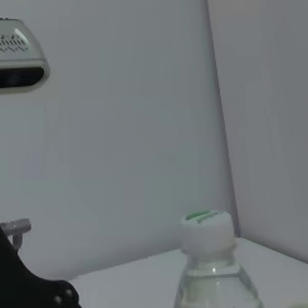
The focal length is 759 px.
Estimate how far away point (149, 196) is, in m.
0.978
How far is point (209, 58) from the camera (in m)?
0.999
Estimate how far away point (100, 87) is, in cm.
94.5
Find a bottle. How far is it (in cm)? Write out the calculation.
Location: (214, 305)
Edge pixels: (176, 294), (257, 294)
Span in pixels = 257 - 176 = 81 px
Real span ~ 4.8 cm
Distance = focal length * real span / span in pixels = 759 * 4.8 / 81 = 45.0 cm
